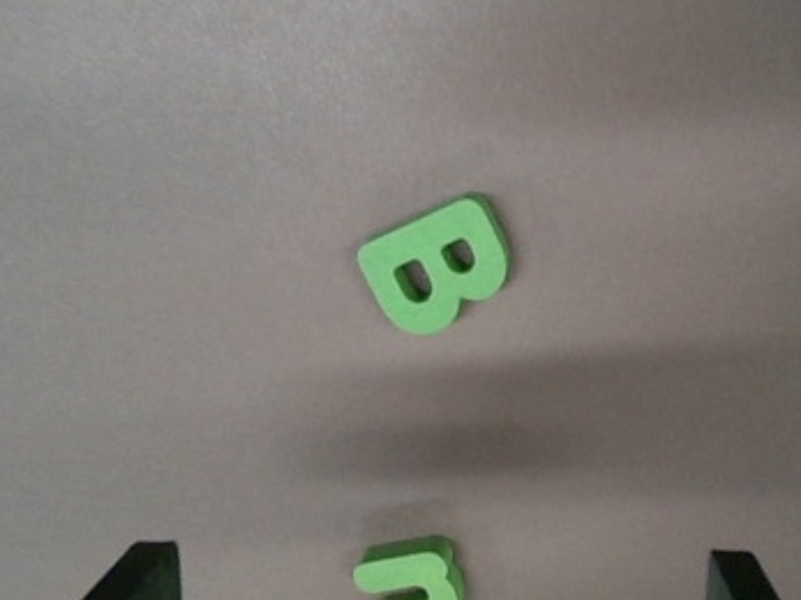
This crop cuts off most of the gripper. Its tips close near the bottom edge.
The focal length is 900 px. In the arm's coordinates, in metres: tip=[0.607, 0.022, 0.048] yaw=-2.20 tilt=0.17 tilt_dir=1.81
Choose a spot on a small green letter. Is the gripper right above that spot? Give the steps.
Small green letter: pixel (430, 238)
Where the gripper would land: (482, 463)
Offset right in the picture ~ -0.008 m
Offset up in the picture ~ 0.057 m
Picture right, in the arm's axes = (cos(yaw), sin(yaw)) = (cos(-2.20), sin(-2.20)) = (-0.589, -0.808)
Picture up, in the arm's axes = (-sin(yaw), cos(yaw)) = (0.808, -0.589)
Move = offset right * picture right + offset up * picture up = -0.008 * (-0.589, -0.808) + 0.057 * (0.808, -0.589) = (0.051, -0.027) m
New position = tip + move = (0.607, 0.022) + (0.051, -0.027) = (0.658, -0.005) m
Length of the move = sqrt(0.051**2 + (-0.027)**2) = 0.058 m
Lined up (within 0.02 m)? 0.058 >= 0.02, so no
